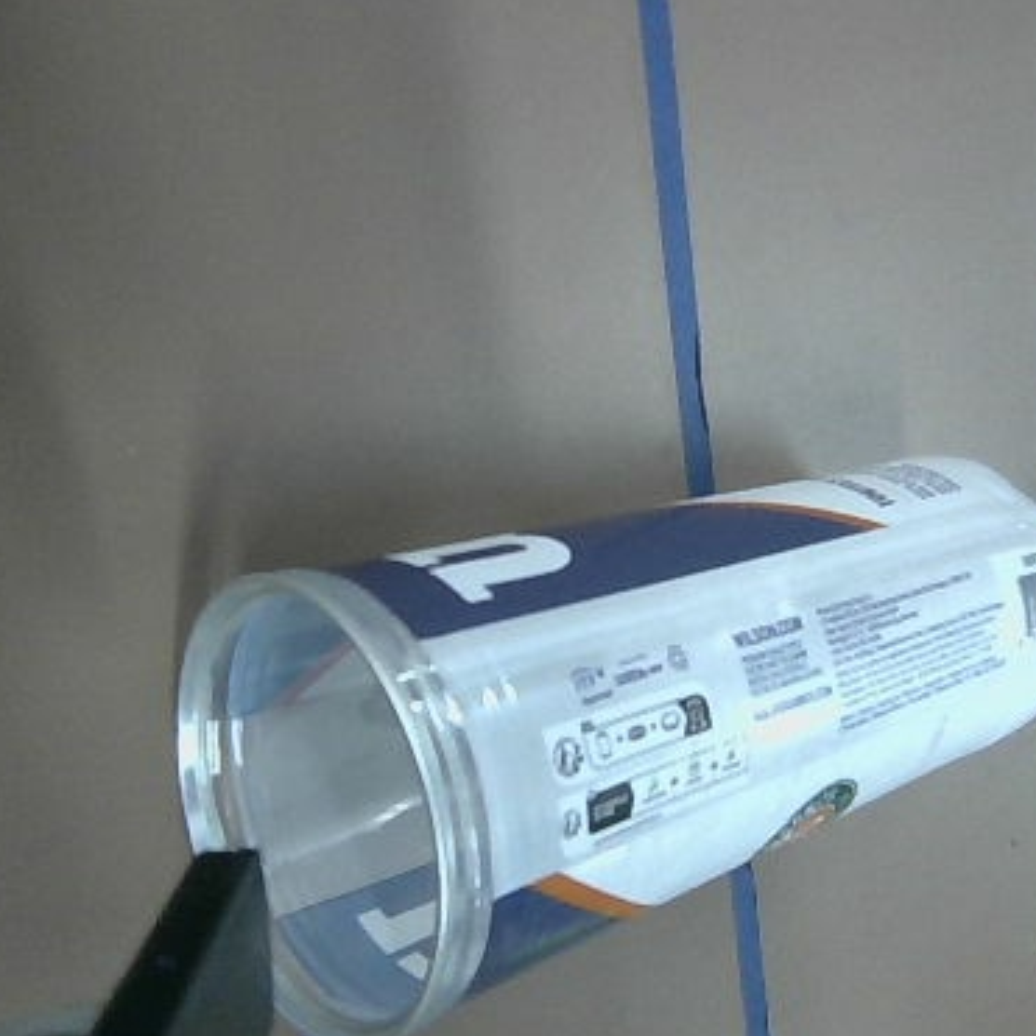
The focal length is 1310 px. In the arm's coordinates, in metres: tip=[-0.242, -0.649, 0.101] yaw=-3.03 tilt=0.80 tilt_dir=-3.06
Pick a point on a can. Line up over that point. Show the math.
Can: at (481, 749)
Spot straight below the gripper: (461, 782)
Gap right in the image ≈ 0.004 m
Gap up in the image ≈ 0.003 m
Image right, in the arm's axes = (cos(yaw), sin(yaw)) = (cos(-3.03), sin(-3.03)) = (-0.994, -0.111)
Image up, in the arm's axes = (-sin(yaw), cos(yaw)) = (0.111, -0.994)
Move = gap right × image right + gap up × image up = 0.004 × (-0.994, -0.111) + 0.003 × (0.111, -0.994) = (-0.004, -0.003) m
Target = tip + move = (-0.242, -0.649) + (-0.004, -0.003) = (-0.246, -0.652) m
Length of the move = √((-0.004)² + (-0.003)²) = 0.005 m
Already lined up (within 0.02 m)? 0.005 < 0.02, so yes
